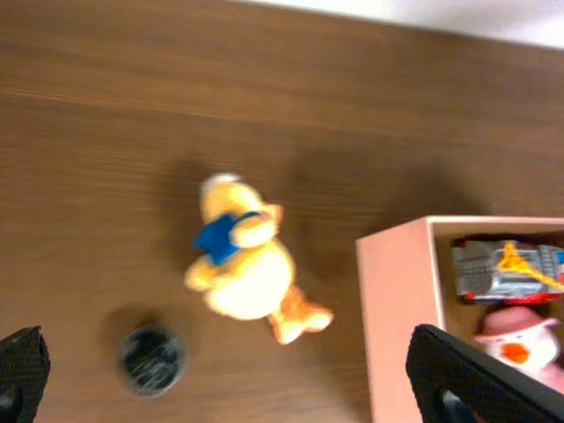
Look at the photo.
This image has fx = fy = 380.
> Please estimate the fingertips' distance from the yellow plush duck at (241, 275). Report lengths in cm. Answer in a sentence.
The gap from the gripper tips to the yellow plush duck at (241, 275) is around 19.4 centimetres.
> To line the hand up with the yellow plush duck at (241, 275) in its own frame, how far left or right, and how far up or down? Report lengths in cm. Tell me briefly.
Shift 0.9 centimetres to the right and 9.8 centimetres down.
